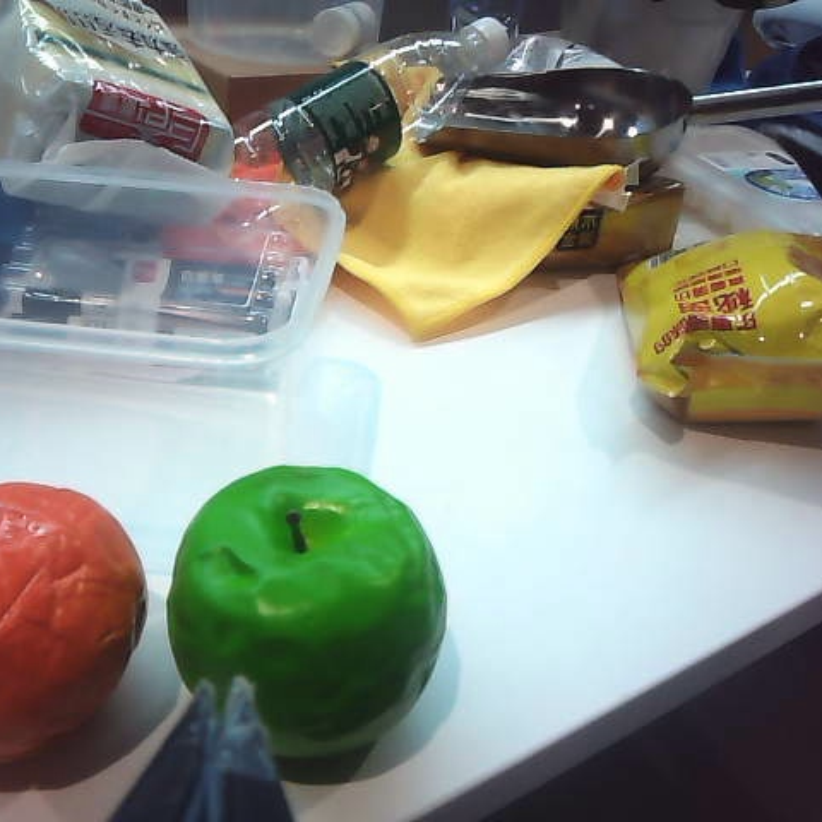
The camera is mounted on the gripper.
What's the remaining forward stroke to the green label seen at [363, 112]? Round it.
Approximately 42 cm.
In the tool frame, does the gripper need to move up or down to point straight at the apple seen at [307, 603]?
Down.
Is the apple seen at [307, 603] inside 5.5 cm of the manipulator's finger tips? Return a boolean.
False
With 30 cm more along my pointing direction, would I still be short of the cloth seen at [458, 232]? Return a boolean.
True
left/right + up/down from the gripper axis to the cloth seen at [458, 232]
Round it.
10 cm to the right, then 5 cm down.
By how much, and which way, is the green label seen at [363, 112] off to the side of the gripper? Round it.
4 cm to the right.
